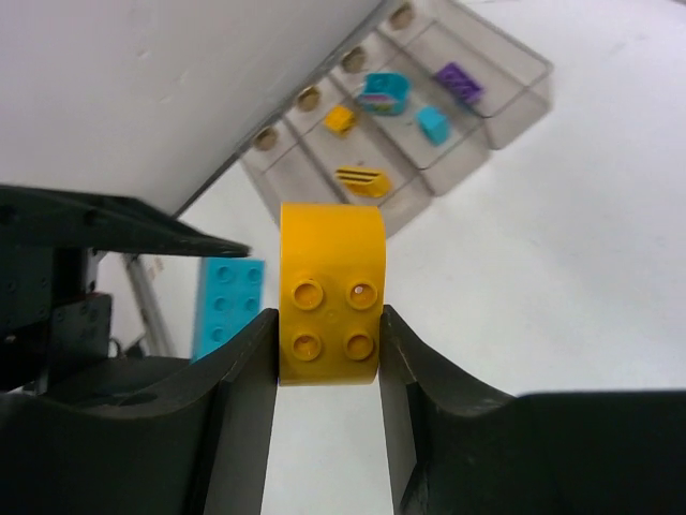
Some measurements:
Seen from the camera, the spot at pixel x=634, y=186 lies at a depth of 38.3 centimeters.
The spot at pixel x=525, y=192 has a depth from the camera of 42.8 centimeters.
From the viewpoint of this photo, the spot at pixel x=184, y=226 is 23.1 centimeters away.
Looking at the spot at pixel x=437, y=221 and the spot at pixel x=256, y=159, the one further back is the spot at pixel x=256, y=159.
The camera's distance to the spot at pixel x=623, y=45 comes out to 43.2 centimeters.
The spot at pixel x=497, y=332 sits 39.5 centimeters from the camera.
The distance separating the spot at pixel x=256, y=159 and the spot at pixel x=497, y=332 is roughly 39.7 centimeters.
